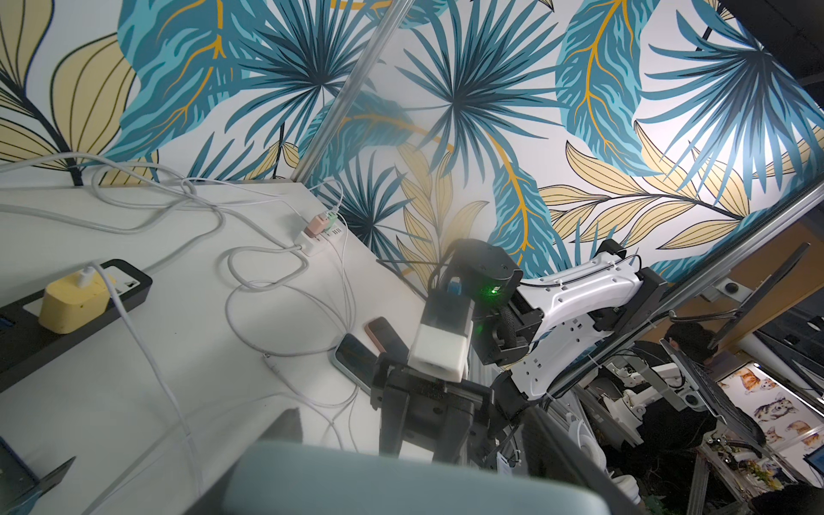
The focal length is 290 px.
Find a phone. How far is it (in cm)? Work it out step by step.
Position in the image: (353, 358)
Opposite edges: (346, 376), (369, 349)
Apparent size = sqrt((369 - 346)^2 + (376 - 349)^2) = 35 px
True size: about 6.7 cm
Depth = focal length * true size / apparent size = 290 * 6.7 / 35 = 55.5 cm
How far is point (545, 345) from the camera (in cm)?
51.9
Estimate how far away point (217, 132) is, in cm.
57.6
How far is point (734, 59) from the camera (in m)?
0.629
